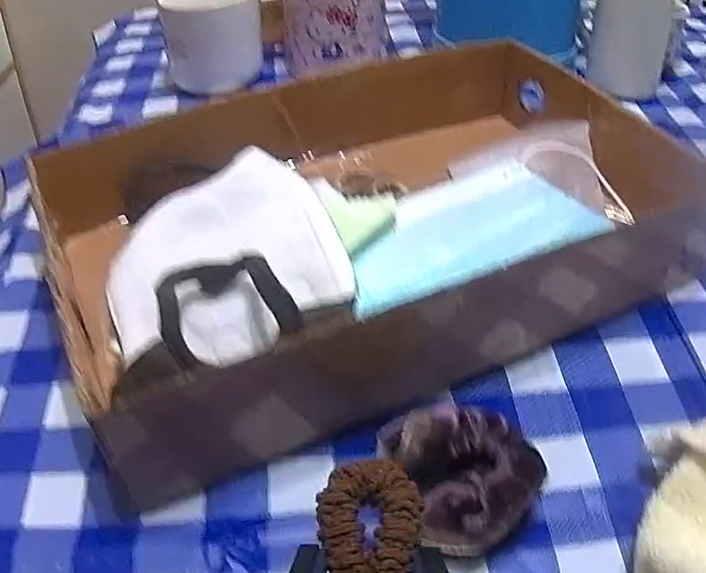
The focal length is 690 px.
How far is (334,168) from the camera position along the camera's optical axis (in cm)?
45.6

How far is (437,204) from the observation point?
35.8cm

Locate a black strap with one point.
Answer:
(224, 270)

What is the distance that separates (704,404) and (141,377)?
10.32 inches

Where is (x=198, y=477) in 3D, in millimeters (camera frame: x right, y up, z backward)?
(-63, -76, -267)

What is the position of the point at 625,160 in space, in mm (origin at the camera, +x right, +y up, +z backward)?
(170, 84, -407)

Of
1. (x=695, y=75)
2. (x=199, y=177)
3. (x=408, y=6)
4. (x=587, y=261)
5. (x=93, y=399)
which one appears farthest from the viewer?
(x=408, y=6)

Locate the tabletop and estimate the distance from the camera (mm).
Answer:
[2,492], 274 mm

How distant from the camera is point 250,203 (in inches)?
13.67

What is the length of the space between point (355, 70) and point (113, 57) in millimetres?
334

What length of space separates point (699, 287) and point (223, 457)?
28.2 centimetres

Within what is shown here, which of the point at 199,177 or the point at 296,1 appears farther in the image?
the point at 296,1

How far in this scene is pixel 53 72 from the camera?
1.279 meters

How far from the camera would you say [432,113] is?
483 mm

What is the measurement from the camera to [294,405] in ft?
0.880

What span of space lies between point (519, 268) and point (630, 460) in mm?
99

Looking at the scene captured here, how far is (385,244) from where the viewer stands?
340mm

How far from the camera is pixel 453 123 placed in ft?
1.634

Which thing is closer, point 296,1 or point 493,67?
point 493,67
